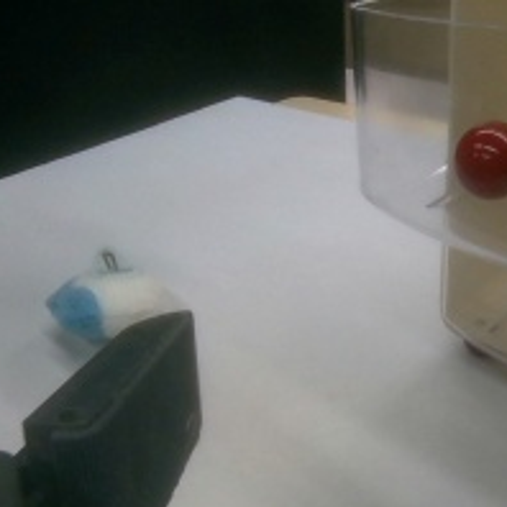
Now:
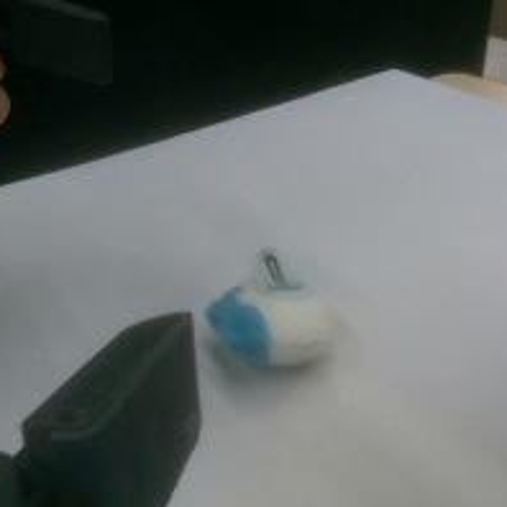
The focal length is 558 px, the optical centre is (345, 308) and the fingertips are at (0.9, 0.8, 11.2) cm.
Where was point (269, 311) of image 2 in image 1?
[100, 290]
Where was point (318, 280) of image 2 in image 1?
[154, 268]
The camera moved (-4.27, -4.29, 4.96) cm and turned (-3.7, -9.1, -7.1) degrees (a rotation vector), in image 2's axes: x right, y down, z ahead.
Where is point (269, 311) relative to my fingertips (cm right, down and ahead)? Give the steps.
Match in image 1: (100, 290)
Lens distortion: small
Without the rotation = (100, 290) rotated by (3.7, 9.1, 7.1) degrees = (204, 232)
Shift in y = 232 - 311 = -79 px
Pixels from centre = 232 - 308 = -76 px
Depth = (focal length * move down - pixels from centre * move ahead) / shift = (558 * (-4.29) - (-76) * 4.96) / (-79) = (-2393.82 - (-376.96)) / (-79) = -2016.86 / (-79) = 25.5 cm
Right of the camera = (x - centre x) * depth / focal length = (269 - 345) * 25.5 / 558 = -3.5 cm
Down from the camera = (y - centre y) * depth / focal length = (311 - 308) * 25.5 / 558 = 0.1 cm
Offset = (right, down, depth) - fingertips = (-3.5, 0.1, 25.5) - (0.9, 0.8, 11.2) = (-4.4, -0.7, 14.3) cm
Between the fingers? no
